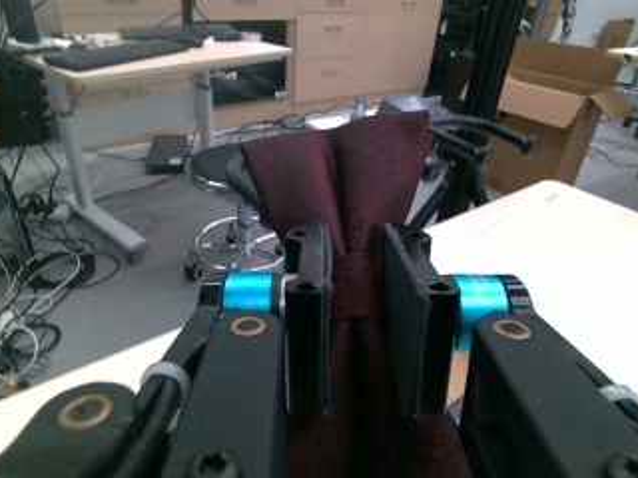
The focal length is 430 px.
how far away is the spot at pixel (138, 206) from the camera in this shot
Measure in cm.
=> 182.7 centimetres from the camera.
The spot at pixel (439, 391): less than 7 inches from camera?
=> yes
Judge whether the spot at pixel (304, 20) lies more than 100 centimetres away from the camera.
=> yes
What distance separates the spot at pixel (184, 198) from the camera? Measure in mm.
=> I'd estimate 1922 millimetres.
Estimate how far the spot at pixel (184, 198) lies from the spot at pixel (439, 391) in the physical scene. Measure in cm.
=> I get 195.7 centimetres.
